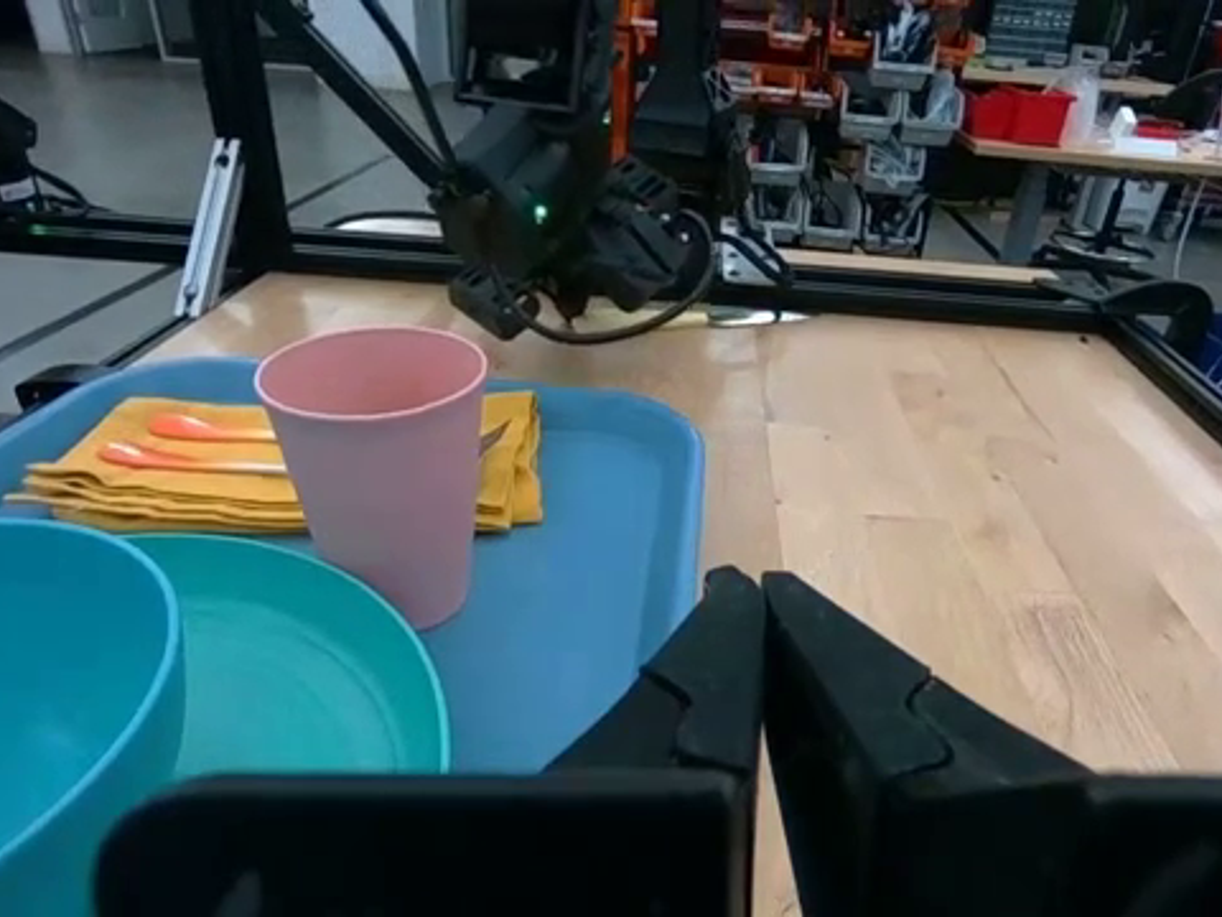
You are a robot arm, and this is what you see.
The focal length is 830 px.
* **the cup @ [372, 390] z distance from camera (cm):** 35.3
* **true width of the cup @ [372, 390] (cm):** 6.9
